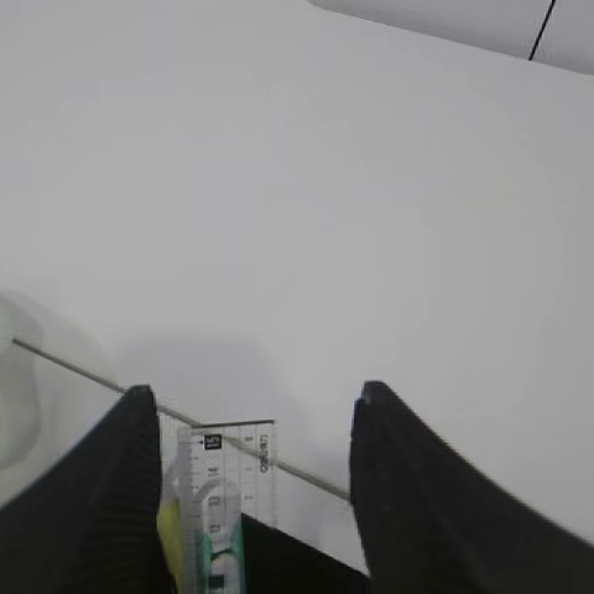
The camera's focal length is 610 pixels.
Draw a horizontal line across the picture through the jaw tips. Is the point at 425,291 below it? no
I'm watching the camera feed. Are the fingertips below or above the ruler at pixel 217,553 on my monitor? above
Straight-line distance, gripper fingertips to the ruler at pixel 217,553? 9.6 centimeters
